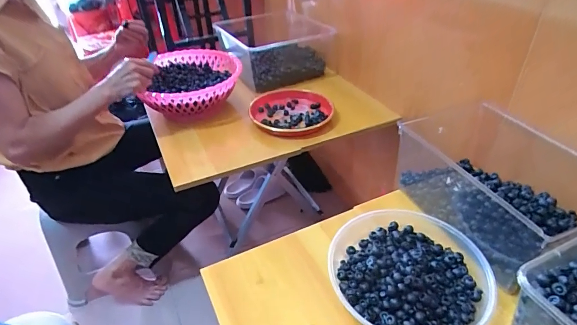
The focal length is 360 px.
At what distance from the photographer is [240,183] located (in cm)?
150.5

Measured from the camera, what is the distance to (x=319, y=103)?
1003 mm

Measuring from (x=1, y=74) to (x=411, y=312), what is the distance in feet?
2.682

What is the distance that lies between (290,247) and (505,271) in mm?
323

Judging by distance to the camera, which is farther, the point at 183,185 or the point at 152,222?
the point at 152,222

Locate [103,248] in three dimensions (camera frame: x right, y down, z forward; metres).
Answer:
(-0.692, 0.323, 1.359)

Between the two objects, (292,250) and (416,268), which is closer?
(416,268)

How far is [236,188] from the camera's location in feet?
4.937

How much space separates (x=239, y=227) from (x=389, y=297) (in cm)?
89.0

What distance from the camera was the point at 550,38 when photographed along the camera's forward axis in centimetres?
59.1

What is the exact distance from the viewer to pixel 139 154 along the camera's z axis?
110.9cm

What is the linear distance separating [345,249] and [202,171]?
35.9cm

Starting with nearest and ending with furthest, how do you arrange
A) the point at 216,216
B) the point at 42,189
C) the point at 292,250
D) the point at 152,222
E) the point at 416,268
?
1. the point at 416,268
2. the point at 292,250
3. the point at 42,189
4. the point at 152,222
5. the point at 216,216

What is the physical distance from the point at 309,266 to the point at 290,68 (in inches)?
27.34

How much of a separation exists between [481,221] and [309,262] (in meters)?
0.281

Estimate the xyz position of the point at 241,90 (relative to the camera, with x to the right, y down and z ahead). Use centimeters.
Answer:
(-15.3, -23.2, 117.8)

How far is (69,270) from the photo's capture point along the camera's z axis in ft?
3.523

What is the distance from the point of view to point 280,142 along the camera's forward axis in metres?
0.899

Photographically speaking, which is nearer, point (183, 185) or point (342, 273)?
point (342, 273)

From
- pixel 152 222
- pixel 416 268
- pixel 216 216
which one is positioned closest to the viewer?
pixel 416 268

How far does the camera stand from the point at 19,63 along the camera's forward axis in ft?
2.343

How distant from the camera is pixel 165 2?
194.8 cm

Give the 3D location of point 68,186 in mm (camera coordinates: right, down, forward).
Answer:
(-542, 59, 899)
